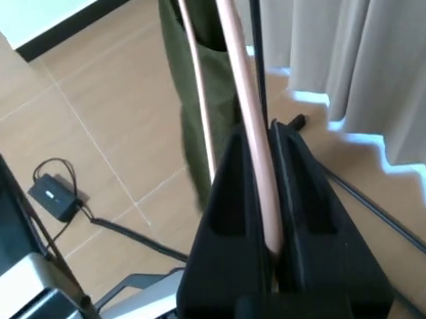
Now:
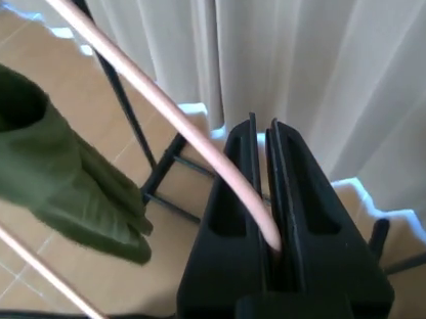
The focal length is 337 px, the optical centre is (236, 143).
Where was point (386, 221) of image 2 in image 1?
out of view
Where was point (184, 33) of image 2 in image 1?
[331, 19]
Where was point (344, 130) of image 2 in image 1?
out of view
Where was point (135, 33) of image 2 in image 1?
[283, 16]
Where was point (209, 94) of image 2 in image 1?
[338, 84]
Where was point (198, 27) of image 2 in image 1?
[345, 15]
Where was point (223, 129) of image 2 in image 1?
[342, 122]
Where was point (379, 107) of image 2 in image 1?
out of view
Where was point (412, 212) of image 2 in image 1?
out of view
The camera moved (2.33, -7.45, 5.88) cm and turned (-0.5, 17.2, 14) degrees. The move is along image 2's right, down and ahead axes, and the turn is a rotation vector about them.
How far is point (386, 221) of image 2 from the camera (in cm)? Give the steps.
Match in image 1: out of view, so can't triangulate
Estimated depth ≈ 106.8 cm
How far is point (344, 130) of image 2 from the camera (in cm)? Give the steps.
Match in image 1: out of view, so can't triangulate
Estimated depth ≈ 92.1 cm
